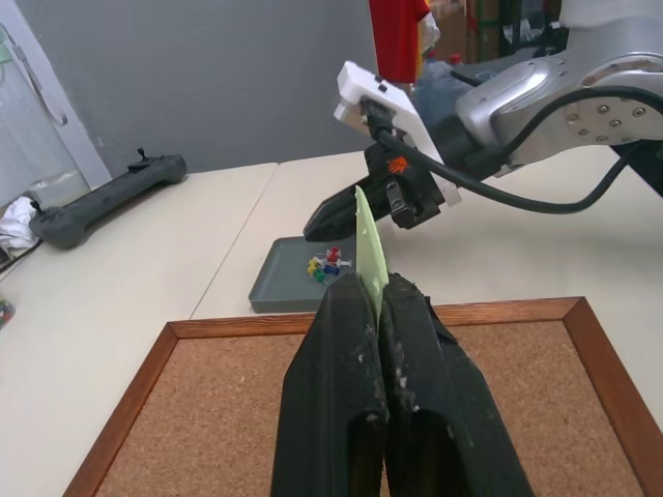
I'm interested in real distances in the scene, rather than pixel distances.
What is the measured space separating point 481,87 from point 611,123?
84 mm

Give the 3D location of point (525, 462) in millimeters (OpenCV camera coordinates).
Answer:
(87, 95, 183)

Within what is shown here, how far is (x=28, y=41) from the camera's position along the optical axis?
733mm

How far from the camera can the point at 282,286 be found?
346 millimetres

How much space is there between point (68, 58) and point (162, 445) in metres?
0.858

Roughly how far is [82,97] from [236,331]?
0.788 m

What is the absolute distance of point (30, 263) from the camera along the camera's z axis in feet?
1.679

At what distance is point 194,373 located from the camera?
272 millimetres

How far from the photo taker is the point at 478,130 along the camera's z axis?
0.861 feet

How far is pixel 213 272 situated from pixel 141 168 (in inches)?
12.30

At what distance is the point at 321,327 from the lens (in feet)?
0.239

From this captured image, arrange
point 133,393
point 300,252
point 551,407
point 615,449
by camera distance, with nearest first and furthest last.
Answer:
1. point 615,449
2. point 551,407
3. point 133,393
4. point 300,252

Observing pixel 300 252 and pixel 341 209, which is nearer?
pixel 341 209

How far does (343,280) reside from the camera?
0.089 m

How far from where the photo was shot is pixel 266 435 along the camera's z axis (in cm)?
22.3

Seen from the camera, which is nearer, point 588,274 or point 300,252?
point 588,274

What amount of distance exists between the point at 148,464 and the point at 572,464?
0.212 m

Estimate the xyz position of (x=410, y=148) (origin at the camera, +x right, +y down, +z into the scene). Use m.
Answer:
(0.046, -0.060, 0.237)

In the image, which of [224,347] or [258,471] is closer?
[258,471]

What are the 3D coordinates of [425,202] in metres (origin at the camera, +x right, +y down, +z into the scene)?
(0.065, -0.034, 0.282)

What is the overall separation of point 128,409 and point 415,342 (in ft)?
0.817

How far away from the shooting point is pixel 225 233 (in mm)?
462

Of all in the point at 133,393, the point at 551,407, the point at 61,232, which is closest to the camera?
the point at 551,407
